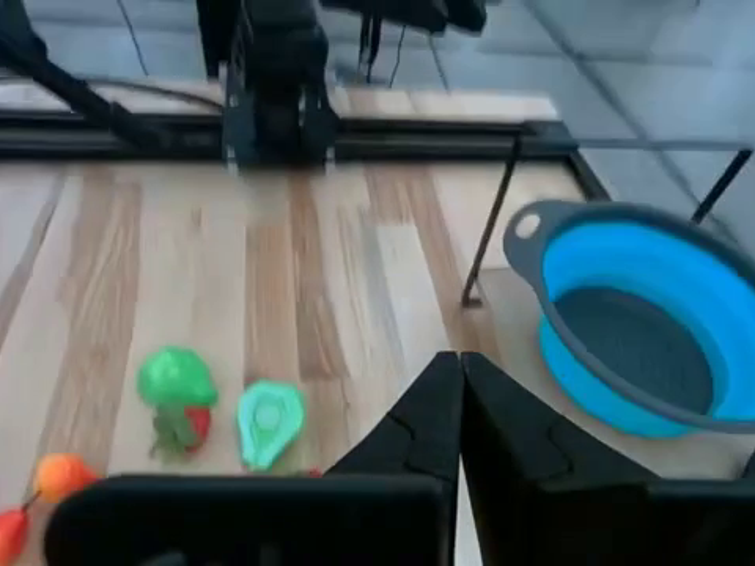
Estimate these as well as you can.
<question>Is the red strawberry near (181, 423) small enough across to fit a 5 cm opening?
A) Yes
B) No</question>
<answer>A) Yes</answer>
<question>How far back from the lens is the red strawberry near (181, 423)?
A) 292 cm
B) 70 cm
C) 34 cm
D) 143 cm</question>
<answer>C) 34 cm</answer>
